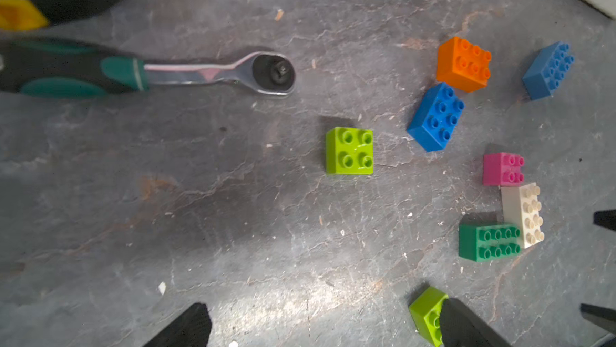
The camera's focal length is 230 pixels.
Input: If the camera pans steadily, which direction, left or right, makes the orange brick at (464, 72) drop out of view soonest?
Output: left
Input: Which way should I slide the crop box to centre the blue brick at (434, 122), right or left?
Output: right
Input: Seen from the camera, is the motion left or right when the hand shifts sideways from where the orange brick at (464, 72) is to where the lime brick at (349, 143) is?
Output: left
